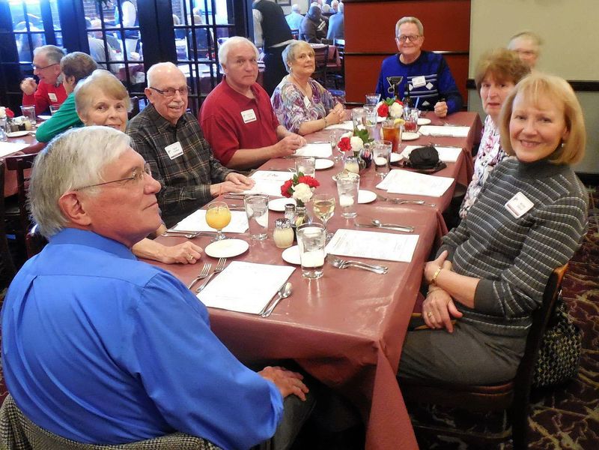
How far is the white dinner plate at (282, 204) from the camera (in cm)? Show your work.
Edges: (268, 206), (296, 202)
Real size ≈ 11.8 cm
Size in pixels = √((296 − 268)² + (206 − 202)²) = 28 px
Focal length ≈ 540 px
Distance from the camera = focal length × real size / size in pixels = 540 × 11.8 / 28 = 227.6 cm
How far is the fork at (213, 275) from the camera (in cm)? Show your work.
Edges: (224, 258), (197, 293)
Real size ≈ 14.4 cm
Size in pixels = √((224 − 197)² + (293 − 258)²) = 44 px
Distance from the camera = focal length × real size / size in pixels = 540 × 14.4 / 44 = 176.7 cm
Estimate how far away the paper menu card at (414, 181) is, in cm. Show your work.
Edges: (382, 180), (449, 188)
Real size ≈ 31.2 cm
Size in pixels = √((449 − 382)² + (188 − 180)²) = 67 px
Distance from the camera = focal length × real size / size in pixels = 540 × 31.2 / 67 = 251.5 cm
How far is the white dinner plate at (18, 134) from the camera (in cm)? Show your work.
Edges: (6, 135), (30, 132)
Real size ≈ 19.7 cm
Size in pixels = √((30 − 6)² + (135 − 132)²) = 24 px
Distance from the camera = focal length × real size / size in pixels = 540 × 19.7 / 24 = 443.2 cm
